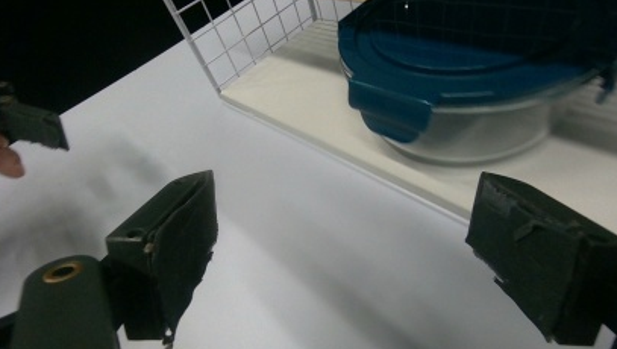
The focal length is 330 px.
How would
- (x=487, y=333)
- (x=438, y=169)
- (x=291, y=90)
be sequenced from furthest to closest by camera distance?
(x=291, y=90), (x=438, y=169), (x=487, y=333)

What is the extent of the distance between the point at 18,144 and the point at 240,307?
0.404m

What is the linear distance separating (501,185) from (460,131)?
0.099m

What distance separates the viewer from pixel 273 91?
31.6cm

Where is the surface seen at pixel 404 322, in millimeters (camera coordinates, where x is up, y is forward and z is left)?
(-77, 169, -50)

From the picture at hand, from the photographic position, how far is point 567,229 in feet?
0.210

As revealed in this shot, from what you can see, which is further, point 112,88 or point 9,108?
point 112,88

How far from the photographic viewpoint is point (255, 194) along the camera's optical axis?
255 millimetres

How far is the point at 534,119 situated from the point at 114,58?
0.643m

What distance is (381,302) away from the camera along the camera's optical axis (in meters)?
0.179

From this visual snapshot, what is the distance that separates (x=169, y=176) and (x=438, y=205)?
22.7cm

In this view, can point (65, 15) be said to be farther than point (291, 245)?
Yes

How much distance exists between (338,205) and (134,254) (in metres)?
0.175

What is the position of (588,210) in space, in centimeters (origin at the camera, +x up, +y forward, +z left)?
(-1.8, 16.6, -14.3)

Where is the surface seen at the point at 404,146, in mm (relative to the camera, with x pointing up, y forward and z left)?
(18, 207, -60)

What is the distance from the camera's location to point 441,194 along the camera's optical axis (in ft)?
0.642

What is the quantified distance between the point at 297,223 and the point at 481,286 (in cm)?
11.5

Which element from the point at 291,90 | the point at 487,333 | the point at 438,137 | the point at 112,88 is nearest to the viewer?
the point at 487,333

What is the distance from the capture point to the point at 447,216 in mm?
200

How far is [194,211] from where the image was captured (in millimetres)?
78

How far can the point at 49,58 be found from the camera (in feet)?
1.709

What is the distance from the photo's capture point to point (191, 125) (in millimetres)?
342

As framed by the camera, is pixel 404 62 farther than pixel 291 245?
No
